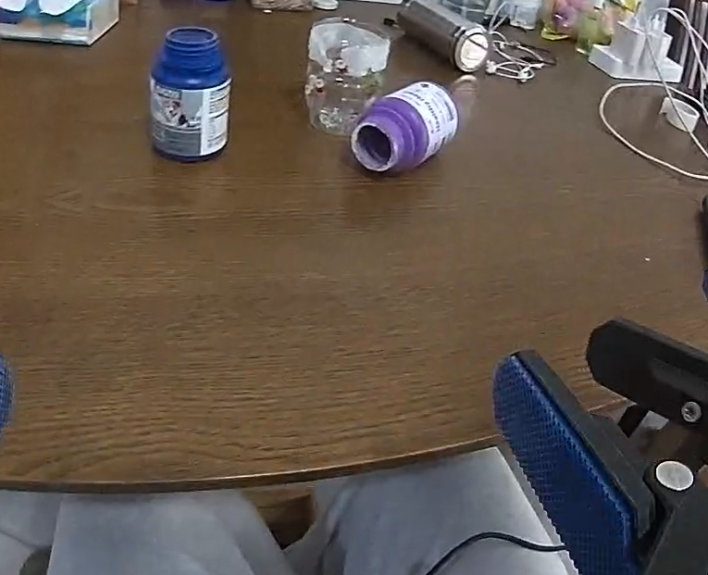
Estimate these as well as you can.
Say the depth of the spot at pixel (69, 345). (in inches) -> ~11.3 in
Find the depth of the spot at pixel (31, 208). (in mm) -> ~357 mm
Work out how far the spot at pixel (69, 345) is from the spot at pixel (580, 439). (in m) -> ~0.277 m
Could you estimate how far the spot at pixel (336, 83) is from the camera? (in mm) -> ~467 mm
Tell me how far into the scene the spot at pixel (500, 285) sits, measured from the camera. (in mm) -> ~398 mm
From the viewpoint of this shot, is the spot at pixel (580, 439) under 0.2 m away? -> yes
